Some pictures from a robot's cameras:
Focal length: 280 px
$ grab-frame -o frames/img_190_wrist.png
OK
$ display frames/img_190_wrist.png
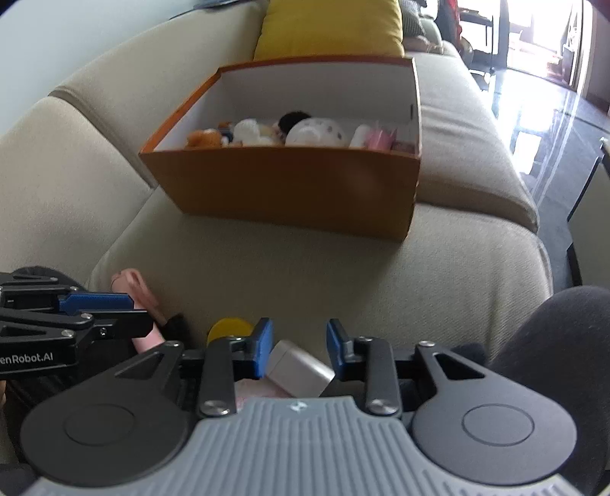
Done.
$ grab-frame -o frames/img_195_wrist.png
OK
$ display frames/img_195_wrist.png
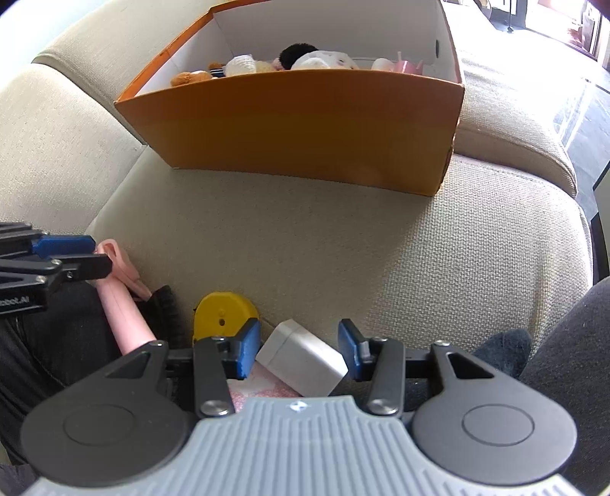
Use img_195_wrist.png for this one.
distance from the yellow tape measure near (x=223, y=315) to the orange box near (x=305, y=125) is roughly 15.2 centimetres
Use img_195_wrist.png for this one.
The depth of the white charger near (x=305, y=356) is 17.6 centimetres.
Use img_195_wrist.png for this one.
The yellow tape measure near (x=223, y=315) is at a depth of 20.1 centimetres.
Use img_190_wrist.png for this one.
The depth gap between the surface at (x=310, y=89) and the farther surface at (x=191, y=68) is 14.9 centimetres.
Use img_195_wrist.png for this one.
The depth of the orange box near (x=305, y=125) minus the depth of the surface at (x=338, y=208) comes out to -4.6 centimetres.
